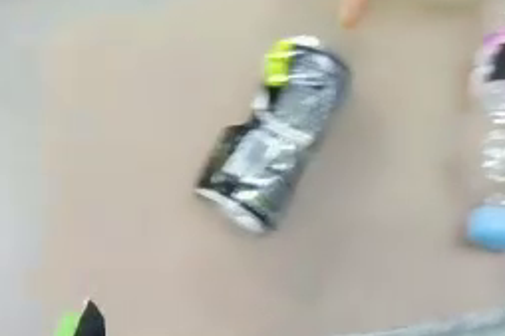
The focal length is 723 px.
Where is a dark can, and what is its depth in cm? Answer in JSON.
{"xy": [275, 135], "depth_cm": 40.5}
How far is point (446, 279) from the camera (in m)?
0.40
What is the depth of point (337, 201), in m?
0.43
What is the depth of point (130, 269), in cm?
44.1
